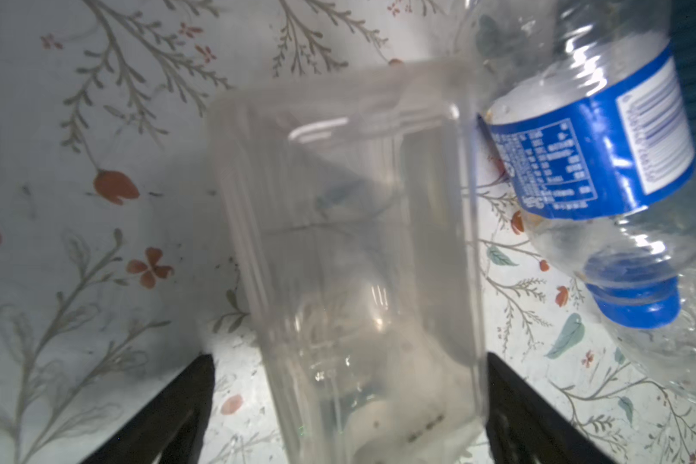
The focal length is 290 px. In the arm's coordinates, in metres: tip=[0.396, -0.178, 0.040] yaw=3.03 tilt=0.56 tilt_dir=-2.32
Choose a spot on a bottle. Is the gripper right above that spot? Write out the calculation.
Bottle: pixel (688, 339)
Going straight down, the gripper lands at: (320, 337)
Error right in the image ≈ 0.178 m
Error up in the image ≈ -0.013 m
Image right, in the arm's axes = (cos(yaw), sin(yaw)) = (cos(3.03), sin(3.03)) = (-0.994, 0.111)
Image up, in the arm's axes = (-sin(yaw), cos(yaw)) = (-0.111, -0.994)
Move = error right × image right + error up × image up = 0.178 × (-0.994, 0.111) + (-0.013) × (-0.111, -0.994) = (-0.175, 0.033) m
Goal = tip + move = (0.396, -0.178) + (-0.175, 0.033) = (0.221, -0.145) m
Length of the move = √((-0.175)² + 0.033²) = 0.178 m
Lined up (within 0.02 m)? 0.178 ≥ 0.02, so no
